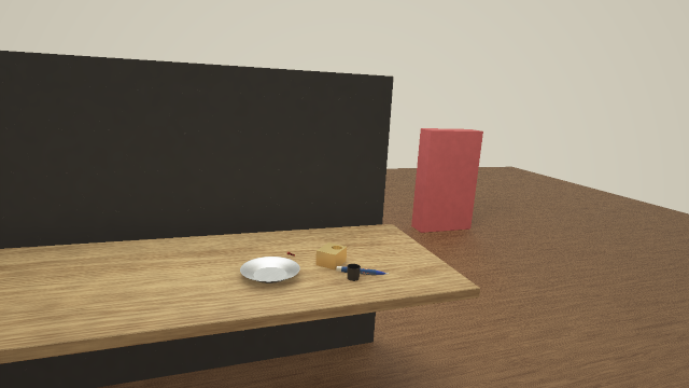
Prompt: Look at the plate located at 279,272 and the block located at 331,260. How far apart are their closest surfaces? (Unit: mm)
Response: 63 millimeters

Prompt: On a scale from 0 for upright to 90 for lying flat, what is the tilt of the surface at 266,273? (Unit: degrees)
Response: 89 deg

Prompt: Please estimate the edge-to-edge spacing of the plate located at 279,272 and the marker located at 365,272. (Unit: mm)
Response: 103 millimeters

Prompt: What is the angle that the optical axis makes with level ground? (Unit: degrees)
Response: 14 deg

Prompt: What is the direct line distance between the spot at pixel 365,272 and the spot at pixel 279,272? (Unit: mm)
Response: 238 millimeters

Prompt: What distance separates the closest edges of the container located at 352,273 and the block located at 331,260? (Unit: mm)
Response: 52 millimeters

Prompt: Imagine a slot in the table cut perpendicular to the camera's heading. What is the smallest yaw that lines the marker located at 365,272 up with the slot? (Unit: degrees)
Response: 7 deg

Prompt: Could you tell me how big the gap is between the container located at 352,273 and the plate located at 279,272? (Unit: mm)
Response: 128 millimeters

